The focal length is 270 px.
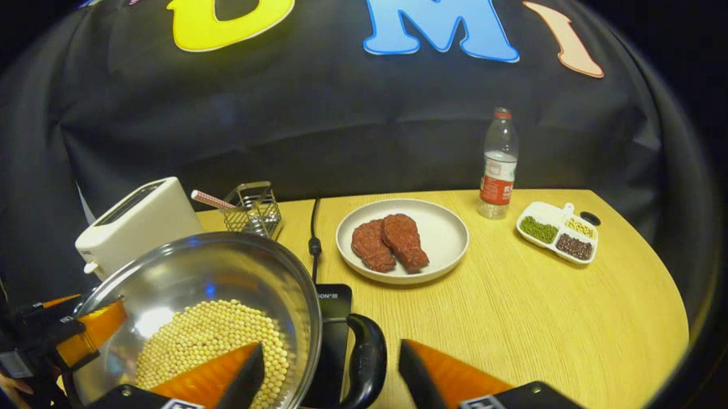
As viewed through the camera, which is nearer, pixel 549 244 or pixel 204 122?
pixel 549 244

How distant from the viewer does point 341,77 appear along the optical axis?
1.475ft

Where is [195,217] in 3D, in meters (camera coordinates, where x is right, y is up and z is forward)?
(-0.320, -0.018, 0.422)

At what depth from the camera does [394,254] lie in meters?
0.373

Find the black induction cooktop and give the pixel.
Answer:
(333, 308)

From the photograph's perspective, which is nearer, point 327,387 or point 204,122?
point 327,387

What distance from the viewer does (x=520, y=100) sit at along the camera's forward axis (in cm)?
44.7

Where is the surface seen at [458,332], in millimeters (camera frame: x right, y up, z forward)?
(113, -158, 247)

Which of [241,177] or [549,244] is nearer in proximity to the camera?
[549,244]

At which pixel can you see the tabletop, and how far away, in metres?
(535,324), 0.234 metres

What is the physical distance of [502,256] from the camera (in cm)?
35.8

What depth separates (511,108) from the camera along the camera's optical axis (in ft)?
1.514

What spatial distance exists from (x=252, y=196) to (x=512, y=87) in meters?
0.608

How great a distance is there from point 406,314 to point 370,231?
162 mm

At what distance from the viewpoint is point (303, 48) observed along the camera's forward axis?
0.413 metres

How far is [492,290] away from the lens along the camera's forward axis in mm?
299

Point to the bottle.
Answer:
(497, 159)

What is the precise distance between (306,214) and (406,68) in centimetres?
39.4

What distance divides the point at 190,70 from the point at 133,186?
1.217ft

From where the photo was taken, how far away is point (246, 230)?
40.7cm
